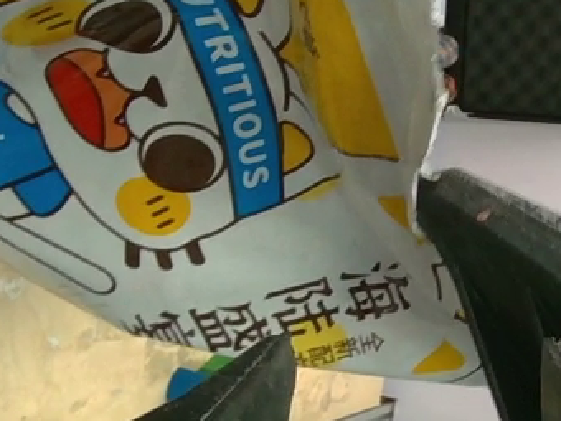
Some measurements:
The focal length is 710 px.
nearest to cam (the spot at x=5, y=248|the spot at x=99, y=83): the spot at x=99, y=83
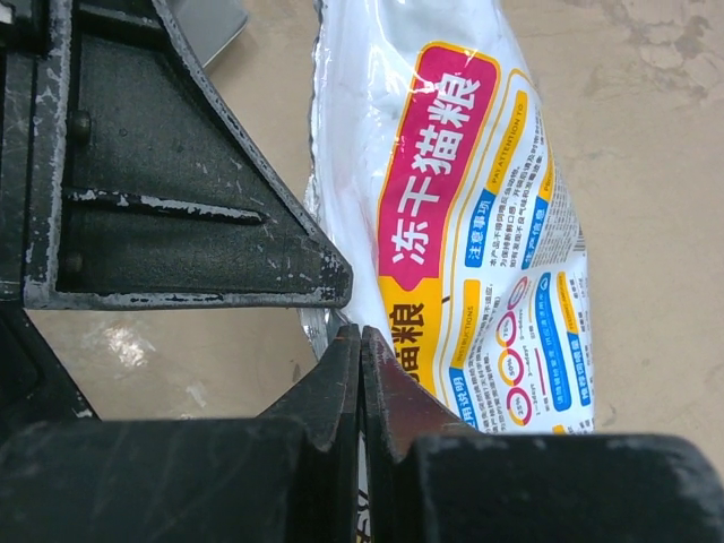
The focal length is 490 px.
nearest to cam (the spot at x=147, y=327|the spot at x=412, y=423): the spot at x=412, y=423
